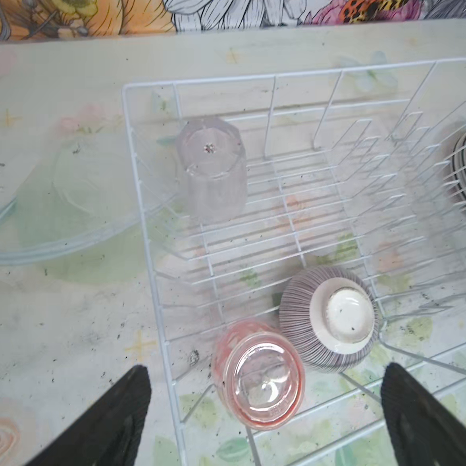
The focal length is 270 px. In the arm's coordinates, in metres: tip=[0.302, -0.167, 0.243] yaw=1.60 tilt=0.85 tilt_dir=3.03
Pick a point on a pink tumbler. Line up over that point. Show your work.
Pink tumbler: pixel (258, 383)
Spot straight below the gripper: (240, 361)
Offset right in the picture ≈ 0.015 m
Offset up in the picture ≈ -0.014 m
Picture right, in the arm's axes = (cos(yaw), sin(yaw)) = (cos(1.60), sin(1.60)) = (-0.029, 1.000)
Picture up, in the arm's axes = (-sin(yaw), cos(yaw)) = (-1.000, -0.029)
Move = offset right × picture right + offset up × picture up = 0.015 × (-0.029, 1.000) + (-0.014) × (-1.000, -0.029) = (0.014, 0.015) m
New position = tip + move = (0.302, -0.167) + (0.014, 0.015) = (0.316, -0.152) m
Distance to move = √(0.014² + 0.015²) = 0.021 m
Lined up before the move (within 0.02 m)? 0.021 ≥ 0.02, so no
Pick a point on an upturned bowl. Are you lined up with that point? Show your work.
Upturned bowl: pixel (329, 320)
Spot straight below the gripper: (240, 361)
Offset right in the picture ≈ 0.087 m
Offset up in the picture ≈ 0.029 m
Picture right, in the arm's axes = (cos(yaw), sin(yaw)) = (cos(1.60), sin(1.60)) = (-0.029, 1.000)
Picture up, in the arm's axes = (-sin(yaw), cos(yaw)) = (-1.000, -0.029)
Move = offset right × picture right + offset up × picture up = 0.087 × (-0.029, 1.000) + 0.029 × (-1.000, -0.029) = (-0.032, 0.086) m
New position = tip + move = (0.302, -0.167) + (-0.032, 0.086) = (0.270, -0.081) m
Distance to move = √((-0.032)² + 0.086²) = 0.092 m
Lined up (within 0.02 m)? 0.092 ≥ 0.02, so no
